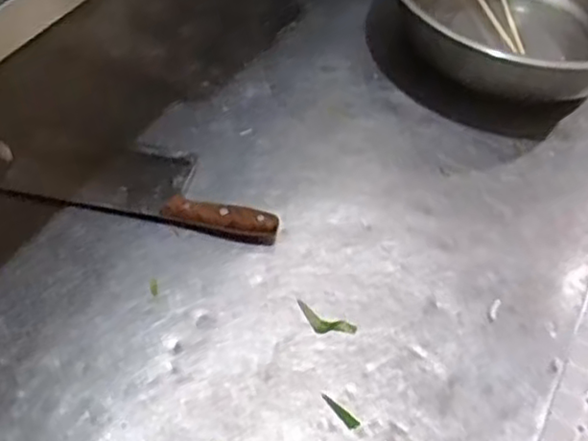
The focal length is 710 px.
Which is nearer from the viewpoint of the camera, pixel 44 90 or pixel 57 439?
pixel 57 439

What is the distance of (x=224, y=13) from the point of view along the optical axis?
903 mm

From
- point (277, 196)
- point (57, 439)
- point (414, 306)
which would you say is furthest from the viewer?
point (277, 196)

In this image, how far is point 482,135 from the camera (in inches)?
32.59

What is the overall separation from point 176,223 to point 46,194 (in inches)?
5.77

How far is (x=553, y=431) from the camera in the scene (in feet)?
4.702

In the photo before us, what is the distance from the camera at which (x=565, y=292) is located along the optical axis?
688 mm

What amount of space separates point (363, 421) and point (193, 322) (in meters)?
0.180

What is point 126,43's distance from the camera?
2.750 feet

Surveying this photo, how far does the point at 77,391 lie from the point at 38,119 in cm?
32.4

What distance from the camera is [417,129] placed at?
84.2cm

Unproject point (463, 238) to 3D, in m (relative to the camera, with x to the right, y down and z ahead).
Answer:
(0.175, 0.018, 0.737)

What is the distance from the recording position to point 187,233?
716 mm

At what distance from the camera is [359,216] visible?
75.3 centimetres

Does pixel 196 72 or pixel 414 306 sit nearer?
pixel 414 306

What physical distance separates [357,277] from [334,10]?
0.415 meters

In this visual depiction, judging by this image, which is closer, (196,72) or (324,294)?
(324,294)

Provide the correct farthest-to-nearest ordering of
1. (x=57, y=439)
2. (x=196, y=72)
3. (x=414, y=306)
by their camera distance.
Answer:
(x=196, y=72) → (x=414, y=306) → (x=57, y=439)

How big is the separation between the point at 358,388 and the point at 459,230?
210mm

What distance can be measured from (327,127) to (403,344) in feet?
0.945

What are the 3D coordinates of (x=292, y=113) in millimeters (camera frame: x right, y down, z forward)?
(-2, -126, 840)

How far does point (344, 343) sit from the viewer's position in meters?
0.662

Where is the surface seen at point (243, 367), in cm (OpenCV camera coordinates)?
(-4.6, 13.3, 64.3)
